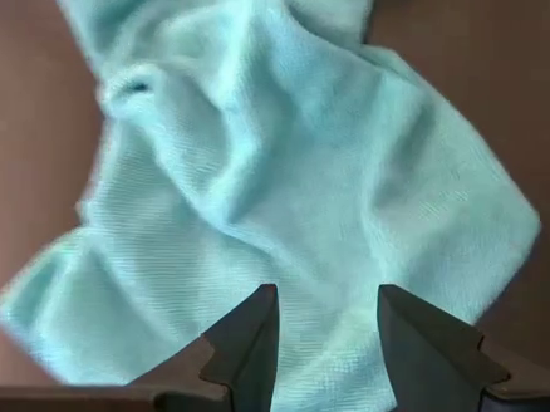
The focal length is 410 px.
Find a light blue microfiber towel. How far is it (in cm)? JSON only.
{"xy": [298, 175], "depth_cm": 17.7}
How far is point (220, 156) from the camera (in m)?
0.170
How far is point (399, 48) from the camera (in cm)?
19.6
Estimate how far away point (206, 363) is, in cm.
6.4
